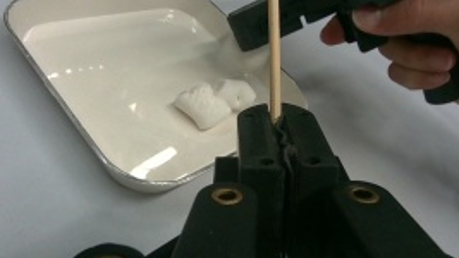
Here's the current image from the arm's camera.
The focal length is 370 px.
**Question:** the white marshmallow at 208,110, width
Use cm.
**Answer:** 1.8

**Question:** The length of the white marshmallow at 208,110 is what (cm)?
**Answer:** 2.7

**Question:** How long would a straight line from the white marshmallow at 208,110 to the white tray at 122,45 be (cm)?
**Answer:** 8.1

